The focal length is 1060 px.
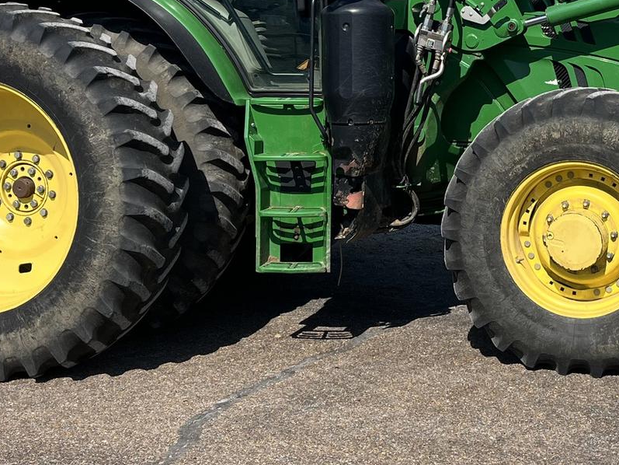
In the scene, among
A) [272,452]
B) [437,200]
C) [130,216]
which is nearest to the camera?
[272,452]

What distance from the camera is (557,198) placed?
454 centimetres

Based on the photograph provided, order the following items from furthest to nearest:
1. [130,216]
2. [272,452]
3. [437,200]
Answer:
1. [437,200]
2. [130,216]
3. [272,452]

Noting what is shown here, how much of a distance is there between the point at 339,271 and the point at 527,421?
2.42m

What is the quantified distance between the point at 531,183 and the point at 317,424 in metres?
1.38

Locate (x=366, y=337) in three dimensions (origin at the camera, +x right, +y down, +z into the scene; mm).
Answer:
(278, 497, 5176)

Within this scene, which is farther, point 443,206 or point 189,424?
point 443,206

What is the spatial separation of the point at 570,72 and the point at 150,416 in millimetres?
2504

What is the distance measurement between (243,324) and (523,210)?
166cm

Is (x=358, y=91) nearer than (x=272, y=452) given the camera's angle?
No

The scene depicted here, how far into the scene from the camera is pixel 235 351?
5.07m

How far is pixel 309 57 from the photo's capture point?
15.9 feet

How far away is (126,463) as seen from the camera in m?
3.85

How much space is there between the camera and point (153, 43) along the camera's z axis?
5166mm

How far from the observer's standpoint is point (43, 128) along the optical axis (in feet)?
16.7

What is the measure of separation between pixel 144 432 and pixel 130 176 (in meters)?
1.04

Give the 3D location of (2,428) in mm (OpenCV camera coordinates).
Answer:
(-1128, 715, 4253)

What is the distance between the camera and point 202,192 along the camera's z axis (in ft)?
15.9

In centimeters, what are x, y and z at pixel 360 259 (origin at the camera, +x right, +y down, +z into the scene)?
(33, 17, 686)

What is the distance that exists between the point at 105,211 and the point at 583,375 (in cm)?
212

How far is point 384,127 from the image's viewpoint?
471 centimetres

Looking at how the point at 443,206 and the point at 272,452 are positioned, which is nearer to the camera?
the point at 272,452

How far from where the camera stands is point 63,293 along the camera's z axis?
466 centimetres
